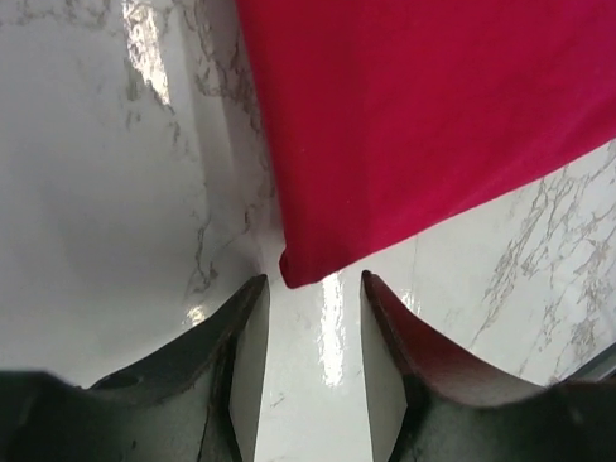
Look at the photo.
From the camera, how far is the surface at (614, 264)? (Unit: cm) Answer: 30.7 centimetres.
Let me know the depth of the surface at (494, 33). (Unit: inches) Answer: 5.5 inches.
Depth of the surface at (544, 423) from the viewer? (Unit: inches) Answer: 1.4 inches.
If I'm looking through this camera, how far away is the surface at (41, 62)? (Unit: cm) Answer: 9.6 centimetres.
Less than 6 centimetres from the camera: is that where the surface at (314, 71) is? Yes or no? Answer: No.
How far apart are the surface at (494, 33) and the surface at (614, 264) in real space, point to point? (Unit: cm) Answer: 23.1 centimetres.
